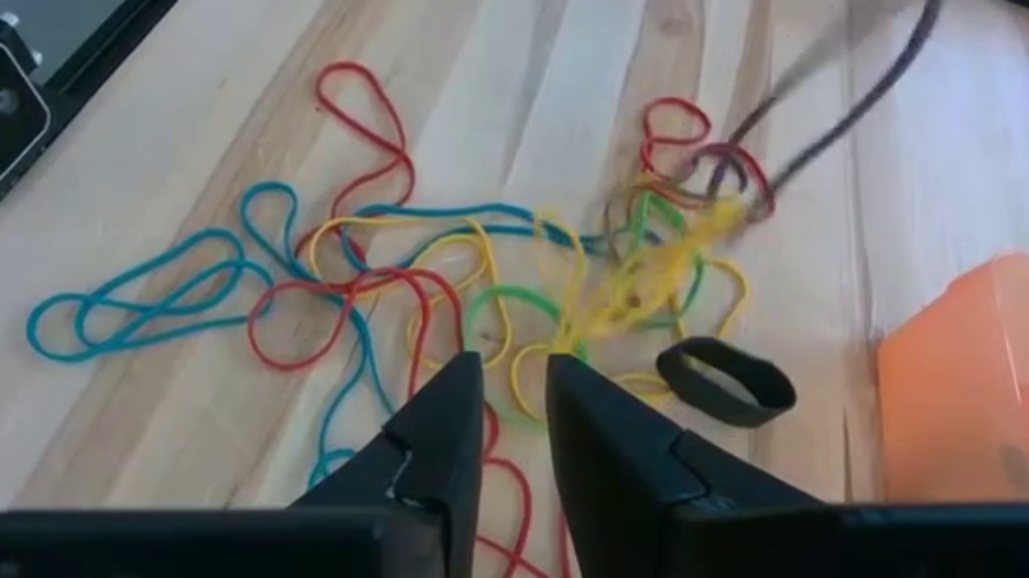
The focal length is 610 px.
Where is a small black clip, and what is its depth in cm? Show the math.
Position in the image: (725, 381)
Opposite edges: (660, 354), (787, 410)
Span in the image = sqrt((787 - 660)^2 + (410 - 354)^2) = 139 px
True span ≈ 5.3 cm
Distance from the camera = focal length * true span / span in the image = 610 * 5.3 / 139 = 23.3 cm
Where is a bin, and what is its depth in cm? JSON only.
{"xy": [981, 381], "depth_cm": 22.3}
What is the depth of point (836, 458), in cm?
25.7
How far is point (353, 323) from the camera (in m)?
0.243
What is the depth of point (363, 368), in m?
0.236
